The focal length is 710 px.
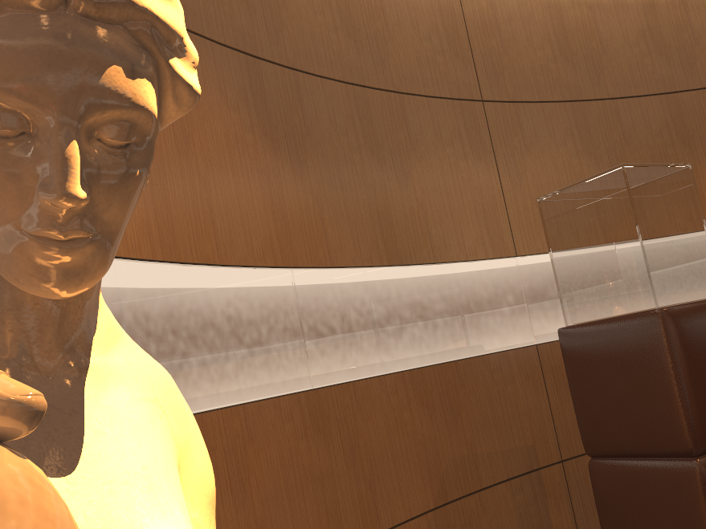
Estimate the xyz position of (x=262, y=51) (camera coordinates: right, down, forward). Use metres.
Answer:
(-0.32, -0.74, 2.50)

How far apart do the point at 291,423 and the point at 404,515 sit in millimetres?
622

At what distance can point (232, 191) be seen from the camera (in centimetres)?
220

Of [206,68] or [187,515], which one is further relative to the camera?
[206,68]

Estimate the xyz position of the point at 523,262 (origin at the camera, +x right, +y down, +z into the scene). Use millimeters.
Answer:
(772, -7, 3231)

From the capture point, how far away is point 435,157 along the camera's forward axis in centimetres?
308

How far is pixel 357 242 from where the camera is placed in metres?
2.64

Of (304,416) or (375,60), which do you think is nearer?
(304,416)

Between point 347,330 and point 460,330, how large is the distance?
0.64 metres

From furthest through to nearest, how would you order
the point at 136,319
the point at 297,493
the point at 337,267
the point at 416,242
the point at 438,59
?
the point at 438,59, the point at 416,242, the point at 337,267, the point at 297,493, the point at 136,319

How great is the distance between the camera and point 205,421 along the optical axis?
6.10 feet

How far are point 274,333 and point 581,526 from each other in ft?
5.75

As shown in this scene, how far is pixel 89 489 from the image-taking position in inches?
18.6

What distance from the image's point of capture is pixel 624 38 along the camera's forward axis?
375 cm

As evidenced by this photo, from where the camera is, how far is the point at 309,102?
8.65ft

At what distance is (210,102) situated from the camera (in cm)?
221

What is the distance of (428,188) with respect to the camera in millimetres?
3005

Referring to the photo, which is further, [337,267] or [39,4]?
[337,267]

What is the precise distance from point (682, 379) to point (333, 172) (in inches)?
54.3

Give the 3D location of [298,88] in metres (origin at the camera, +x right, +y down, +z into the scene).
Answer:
(-0.20, -0.64, 2.61)

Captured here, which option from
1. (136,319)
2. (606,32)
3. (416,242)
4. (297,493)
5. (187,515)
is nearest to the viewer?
(187,515)

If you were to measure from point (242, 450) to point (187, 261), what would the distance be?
545 mm

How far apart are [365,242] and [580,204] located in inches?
31.1
